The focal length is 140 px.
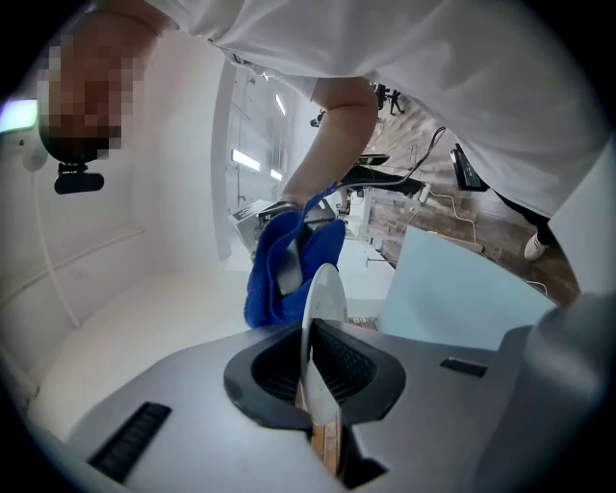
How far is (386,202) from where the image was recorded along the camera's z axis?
2412 millimetres

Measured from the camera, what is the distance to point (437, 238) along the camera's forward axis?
1.703ft

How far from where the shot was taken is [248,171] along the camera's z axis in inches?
124.46

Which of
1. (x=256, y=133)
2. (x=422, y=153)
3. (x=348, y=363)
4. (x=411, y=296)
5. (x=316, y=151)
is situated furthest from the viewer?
(x=256, y=133)

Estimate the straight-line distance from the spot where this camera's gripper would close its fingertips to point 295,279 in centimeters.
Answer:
3.6

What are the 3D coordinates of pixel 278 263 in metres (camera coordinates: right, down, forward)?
(-0.025, 0.013, 0.125)

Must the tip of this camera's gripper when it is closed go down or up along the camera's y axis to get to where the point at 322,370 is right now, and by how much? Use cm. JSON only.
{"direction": "down", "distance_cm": 3.4}

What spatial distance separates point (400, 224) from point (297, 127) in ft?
15.081

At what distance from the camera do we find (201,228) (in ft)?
3.536

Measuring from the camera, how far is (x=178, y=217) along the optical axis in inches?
41.28

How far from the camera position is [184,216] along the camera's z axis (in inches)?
41.12

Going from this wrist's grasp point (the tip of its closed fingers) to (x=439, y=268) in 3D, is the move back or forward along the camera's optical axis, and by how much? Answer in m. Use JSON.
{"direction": "forward", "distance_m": 0.387}

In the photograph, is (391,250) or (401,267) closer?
(401,267)

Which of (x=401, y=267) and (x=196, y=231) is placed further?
(x=196, y=231)

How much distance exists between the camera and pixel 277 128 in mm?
4021

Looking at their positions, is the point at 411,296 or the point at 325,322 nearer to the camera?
the point at 325,322

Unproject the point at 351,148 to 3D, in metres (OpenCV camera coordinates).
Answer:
(0.082, -0.181, 0.227)

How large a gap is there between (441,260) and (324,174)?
623 mm

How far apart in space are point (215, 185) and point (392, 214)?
252.4 cm

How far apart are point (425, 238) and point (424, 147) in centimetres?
170.4

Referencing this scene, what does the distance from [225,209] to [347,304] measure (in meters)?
1.333

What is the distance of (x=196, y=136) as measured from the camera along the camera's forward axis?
0.809 metres

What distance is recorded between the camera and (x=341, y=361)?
0.070 m

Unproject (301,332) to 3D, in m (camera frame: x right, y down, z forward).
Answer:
(-0.003, 0.058, 0.091)

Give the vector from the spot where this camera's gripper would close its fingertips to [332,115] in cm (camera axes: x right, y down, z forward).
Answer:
(3.9, -29.5, 9.6)

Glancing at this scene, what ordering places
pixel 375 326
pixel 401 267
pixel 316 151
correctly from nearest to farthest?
pixel 316 151 → pixel 401 267 → pixel 375 326

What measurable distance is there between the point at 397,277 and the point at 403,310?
0.695 feet
